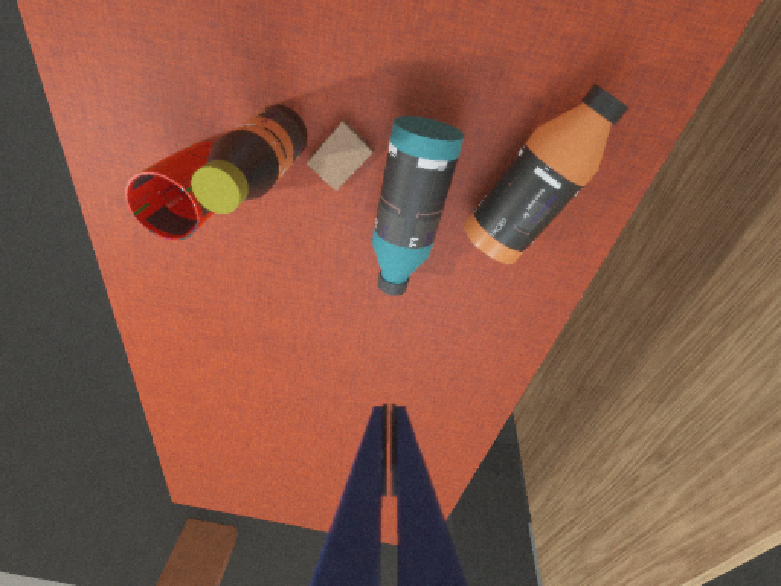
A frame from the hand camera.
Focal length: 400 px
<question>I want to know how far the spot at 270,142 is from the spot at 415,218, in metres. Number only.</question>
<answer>0.121</answer>
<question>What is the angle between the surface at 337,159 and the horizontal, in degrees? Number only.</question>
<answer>0</answer>
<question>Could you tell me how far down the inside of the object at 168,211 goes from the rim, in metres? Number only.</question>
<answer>0.083</answer>
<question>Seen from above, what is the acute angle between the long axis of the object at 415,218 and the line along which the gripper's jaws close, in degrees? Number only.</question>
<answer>80</answer>
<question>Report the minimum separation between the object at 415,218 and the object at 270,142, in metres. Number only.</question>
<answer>0.072</answer>
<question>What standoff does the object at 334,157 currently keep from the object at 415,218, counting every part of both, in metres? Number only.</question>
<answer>0.016</answer>
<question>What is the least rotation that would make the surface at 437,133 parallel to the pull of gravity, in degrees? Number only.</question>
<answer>1</answer>
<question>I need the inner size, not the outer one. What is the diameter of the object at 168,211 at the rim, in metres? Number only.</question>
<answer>0.053</answer>
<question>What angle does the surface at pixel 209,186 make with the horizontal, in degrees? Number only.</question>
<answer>0</answer>
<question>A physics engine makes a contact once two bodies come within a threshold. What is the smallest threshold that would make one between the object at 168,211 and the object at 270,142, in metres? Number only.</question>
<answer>0.029</answer>
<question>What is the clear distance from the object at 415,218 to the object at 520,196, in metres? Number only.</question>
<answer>0.022</answer>
